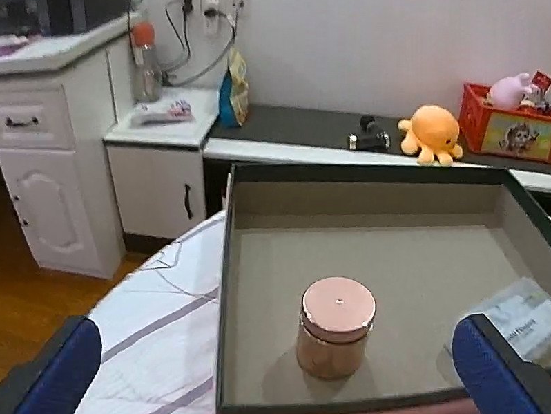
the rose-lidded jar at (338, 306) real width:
4.1 cm.
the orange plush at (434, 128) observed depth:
112.4 cm.
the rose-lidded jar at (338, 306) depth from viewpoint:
24.7 cm.
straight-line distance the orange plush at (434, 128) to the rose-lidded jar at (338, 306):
100.3 cm.
